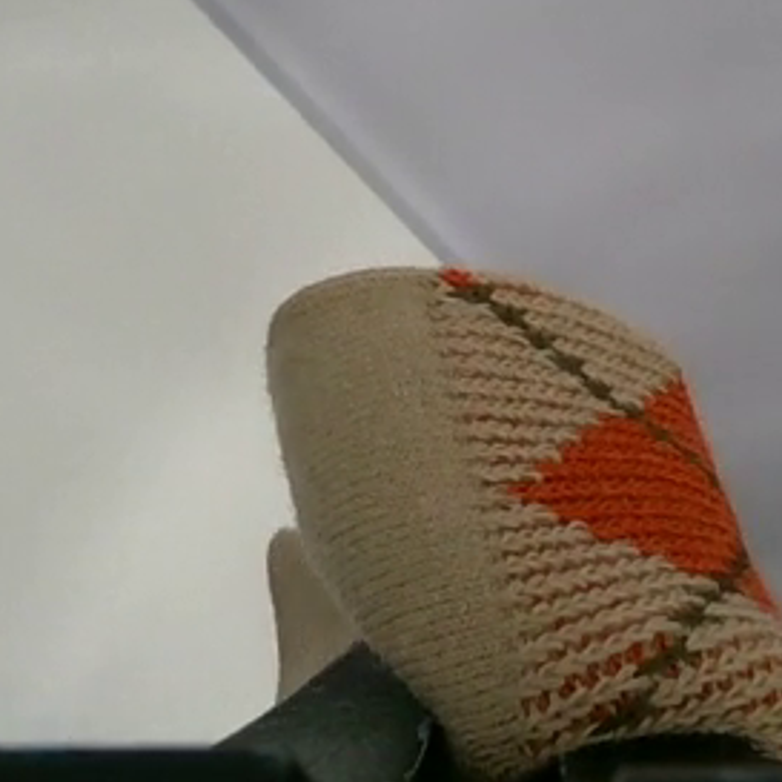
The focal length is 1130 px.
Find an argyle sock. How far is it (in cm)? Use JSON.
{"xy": [514, 508], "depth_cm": 8.3}
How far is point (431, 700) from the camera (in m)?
0.08
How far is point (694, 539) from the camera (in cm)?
8.4
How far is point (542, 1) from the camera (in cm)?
50.3
